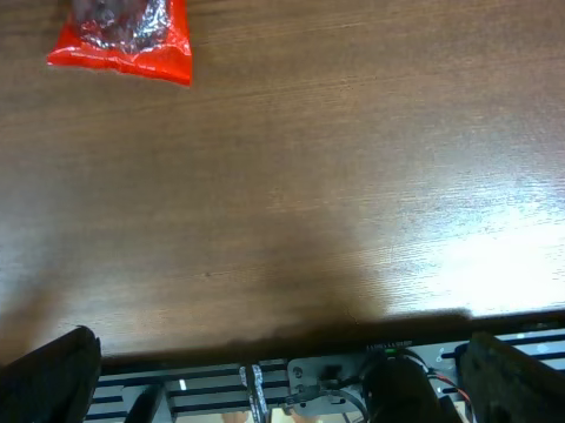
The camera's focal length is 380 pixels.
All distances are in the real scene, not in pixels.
**Question:** How far are the point at [298, 388] and the point at [405, 279] from each other?
**Answer:** 0.151 m

**Question:** Say the depth of the point at [527, 166].
**Answer:** 0.340 m

**Question:** How far does the point at [346, 344] lie from the point of view of this shot?
**Answer:** 0.393 m

**Question:** Is the camera more than 0.15 m away from the point at [457, 334]? (yes/no)
**Answer:** Yes

**Question:** Estimate how far from the lens the point at [298, 388] is.
**Answer:** 0.378 m

**Question:** Along the viewing direction, how far away is the point at [449, 209]?
**Answer:** 0.353 m

**Question:** Depth of the point at [405, 279] from the viewer?
**Answer:** 0.372 m

